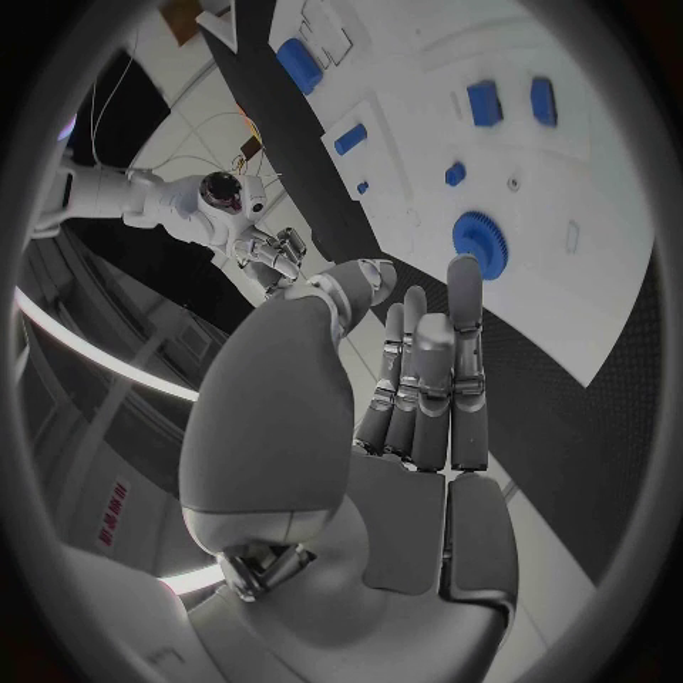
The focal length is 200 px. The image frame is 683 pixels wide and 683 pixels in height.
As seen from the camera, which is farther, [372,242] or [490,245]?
[372,242]

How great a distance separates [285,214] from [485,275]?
74.67 inches

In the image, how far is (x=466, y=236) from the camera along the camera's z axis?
14.9 centimetres

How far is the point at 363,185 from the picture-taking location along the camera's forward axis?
0.240 meters

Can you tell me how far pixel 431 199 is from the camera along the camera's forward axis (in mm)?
179

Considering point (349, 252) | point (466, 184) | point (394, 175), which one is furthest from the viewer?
point (349, 252)

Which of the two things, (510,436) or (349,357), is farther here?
(349,357)

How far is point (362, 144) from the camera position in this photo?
0.188 metres

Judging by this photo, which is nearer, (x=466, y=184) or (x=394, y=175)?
(x=466, y=184)

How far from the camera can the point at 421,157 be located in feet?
0.489

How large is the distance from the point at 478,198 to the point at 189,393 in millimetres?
2195

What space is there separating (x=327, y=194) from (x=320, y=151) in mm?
150

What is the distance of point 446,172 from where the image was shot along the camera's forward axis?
0.126 metres

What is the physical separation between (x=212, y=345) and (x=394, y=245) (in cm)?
383.2

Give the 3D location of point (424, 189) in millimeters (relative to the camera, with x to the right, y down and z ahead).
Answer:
(89, -135, 179)

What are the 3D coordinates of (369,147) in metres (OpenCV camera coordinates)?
(0.029, -0.183, 0.182)

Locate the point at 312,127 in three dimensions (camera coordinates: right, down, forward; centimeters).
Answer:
(-6.1, -32.1, 27.4)

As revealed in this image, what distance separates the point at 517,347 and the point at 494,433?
31.8 centimetres

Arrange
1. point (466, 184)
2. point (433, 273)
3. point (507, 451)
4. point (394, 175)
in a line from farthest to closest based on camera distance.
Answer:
1. point (507, 451)
2. point (433, 273)
3. point (394, 175)
4. point (466, 184)

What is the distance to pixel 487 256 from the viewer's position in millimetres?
136

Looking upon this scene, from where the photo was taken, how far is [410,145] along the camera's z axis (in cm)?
14.9

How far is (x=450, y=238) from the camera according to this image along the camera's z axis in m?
0.195

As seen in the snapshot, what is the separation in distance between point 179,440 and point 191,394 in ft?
3.019
